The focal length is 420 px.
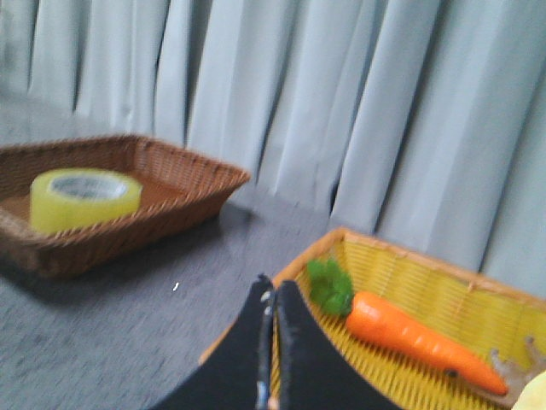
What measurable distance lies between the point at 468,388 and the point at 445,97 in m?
0.400

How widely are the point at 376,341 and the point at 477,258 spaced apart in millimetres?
315

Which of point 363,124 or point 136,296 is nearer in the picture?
point 136,296

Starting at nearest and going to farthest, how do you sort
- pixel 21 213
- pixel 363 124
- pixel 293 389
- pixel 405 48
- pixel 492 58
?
pixel 293 389 < pixel 21 213 < pixel 492 58 < pixel 405 48 < pixel 363 124

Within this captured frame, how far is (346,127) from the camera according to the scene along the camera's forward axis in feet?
2.173

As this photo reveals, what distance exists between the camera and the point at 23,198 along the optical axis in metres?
0.521

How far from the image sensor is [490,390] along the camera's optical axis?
0.348 meters

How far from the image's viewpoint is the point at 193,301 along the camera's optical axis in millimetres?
410

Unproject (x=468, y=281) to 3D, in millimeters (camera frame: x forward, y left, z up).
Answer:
(431, -197, -87)

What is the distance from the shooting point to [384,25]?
604 millimetres

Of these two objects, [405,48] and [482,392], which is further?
[405,48]

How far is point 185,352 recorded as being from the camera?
13.54 inches

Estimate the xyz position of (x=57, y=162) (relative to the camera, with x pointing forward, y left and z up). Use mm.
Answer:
(570, 296, 45)

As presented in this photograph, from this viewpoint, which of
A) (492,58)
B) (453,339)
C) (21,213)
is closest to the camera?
(453,339)

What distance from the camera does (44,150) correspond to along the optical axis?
556mm

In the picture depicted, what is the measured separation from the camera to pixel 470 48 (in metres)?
0.574

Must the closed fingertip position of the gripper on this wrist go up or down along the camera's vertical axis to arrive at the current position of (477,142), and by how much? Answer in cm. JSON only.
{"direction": "up", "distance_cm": 10.6}

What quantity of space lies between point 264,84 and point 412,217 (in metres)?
0.335

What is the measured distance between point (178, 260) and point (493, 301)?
0.333m

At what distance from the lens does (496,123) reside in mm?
566

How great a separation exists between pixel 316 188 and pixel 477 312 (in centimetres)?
33.7

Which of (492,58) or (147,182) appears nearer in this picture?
(492,58)

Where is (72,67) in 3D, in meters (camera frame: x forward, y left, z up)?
(0.970, 0.468, 0.297)

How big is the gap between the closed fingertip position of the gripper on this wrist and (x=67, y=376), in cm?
25.3

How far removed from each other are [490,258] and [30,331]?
0.580 m

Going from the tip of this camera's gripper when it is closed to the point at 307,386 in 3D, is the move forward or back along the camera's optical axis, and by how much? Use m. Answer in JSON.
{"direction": "back", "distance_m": 0.051}

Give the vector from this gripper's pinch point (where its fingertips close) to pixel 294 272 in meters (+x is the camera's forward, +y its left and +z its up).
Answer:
(0.257, -0.016, -0.037)
